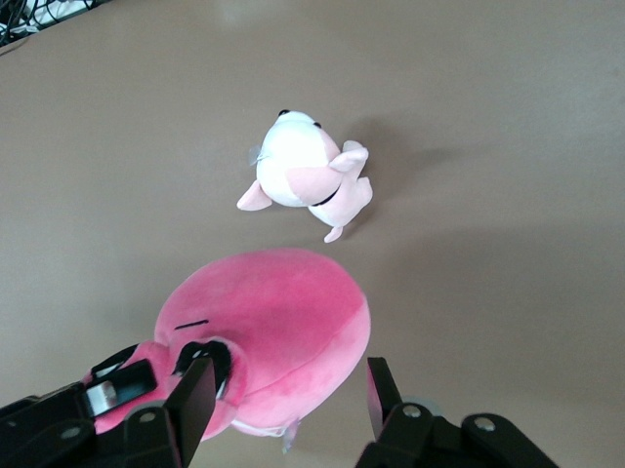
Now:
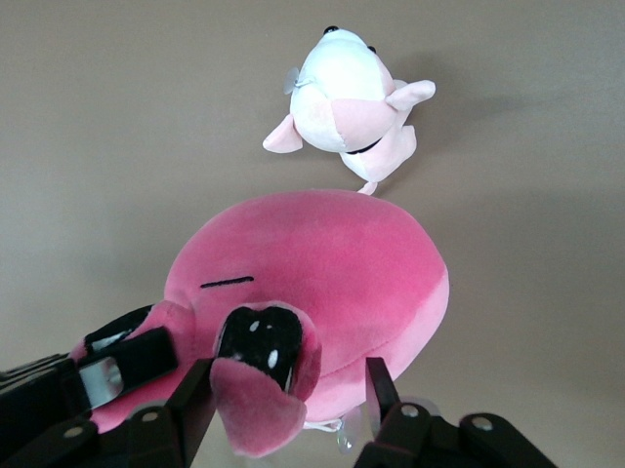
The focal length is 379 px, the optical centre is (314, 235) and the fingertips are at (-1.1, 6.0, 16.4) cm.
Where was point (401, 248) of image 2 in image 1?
[319, 292]
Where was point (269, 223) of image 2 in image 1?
[222, 280]
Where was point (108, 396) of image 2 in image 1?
[106, 406]
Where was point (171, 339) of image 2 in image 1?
[151, 368]
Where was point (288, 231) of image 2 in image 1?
[235, 285]
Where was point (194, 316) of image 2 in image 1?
[169, 350]
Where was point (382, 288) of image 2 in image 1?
[301, 323]
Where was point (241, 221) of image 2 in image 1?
[205, 279]
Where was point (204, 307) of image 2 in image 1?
[176, 343]
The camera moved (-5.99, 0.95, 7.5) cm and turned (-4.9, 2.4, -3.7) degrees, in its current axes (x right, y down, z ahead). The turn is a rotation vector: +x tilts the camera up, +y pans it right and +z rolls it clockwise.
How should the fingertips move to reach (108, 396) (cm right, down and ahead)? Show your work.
In image 1: (106, 406)
Lens distortion: small
Corrected for the turn = (106, 406) rotated by (4.9, -2.4, 3.7) degrees = (83, 358)
Disparity in y = 358 − 396 = -38 px
Pixels from centre = 358 − 235 = 123 px
Depth = (focal length × move down − pixels from centre × move ahead) ÷ disparity = (379 × 0.95 − 123 × 7.5) ÷ (-38) = (360.05 − 922.5) ÷ (-38) = -562.45 ÷ (-38) = 14.8 cm
Right of the camera = (x − centre x) × depth ÷ focal length = (108 − 314) × 14.8 ÷ 379 = -8.0 cm
Down from the camera = (y − centre y) × depth ÷ focal length = (396 − 235) × 14.8 ÷ 379 = 6.3 cm
Offset = (right, down, depth) − fingertips = (-8.0, 6.3, 14.8) − (-1.1, 6.0, 16.4) = (-6.9, 0.3, -1.6) cm
If I closed now, would that point be between the fingertips? no
